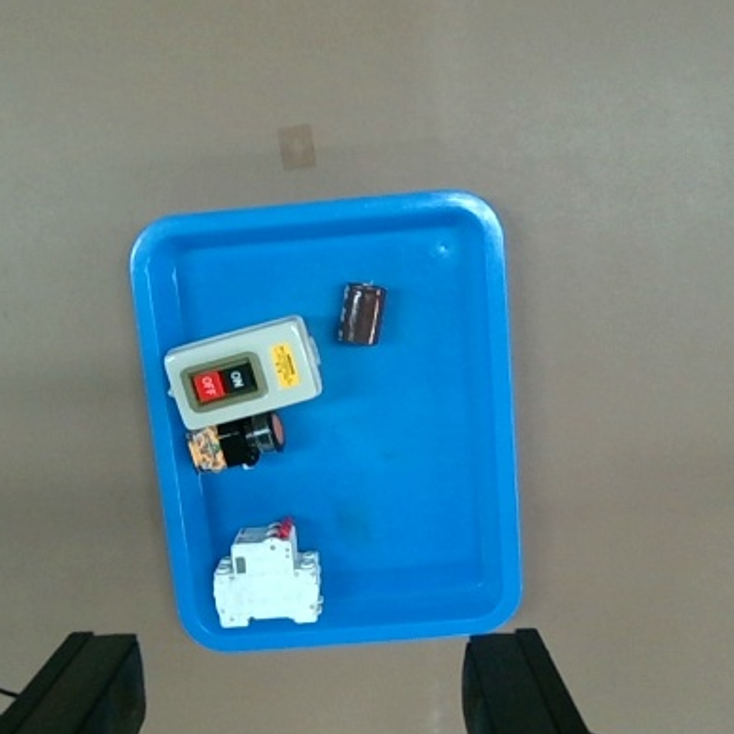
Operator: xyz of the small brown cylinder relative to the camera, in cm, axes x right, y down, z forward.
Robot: [1.0, -6.3, 52.4]
